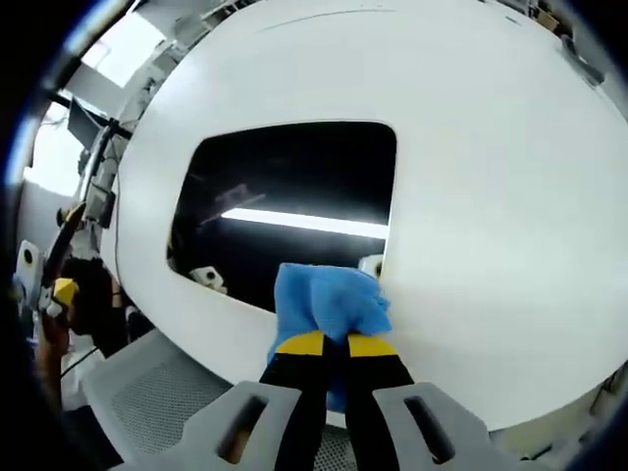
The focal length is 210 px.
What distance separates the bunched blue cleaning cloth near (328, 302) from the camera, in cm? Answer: around 10.3 cm
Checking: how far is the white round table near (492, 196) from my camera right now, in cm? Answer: around 11.8 cm
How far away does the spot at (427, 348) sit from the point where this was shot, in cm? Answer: around 11.6 cm
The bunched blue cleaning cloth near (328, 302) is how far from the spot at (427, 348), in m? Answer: around 0.082 m
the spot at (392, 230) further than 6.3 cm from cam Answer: yes
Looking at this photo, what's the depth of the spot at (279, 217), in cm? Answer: around 15.4 cm
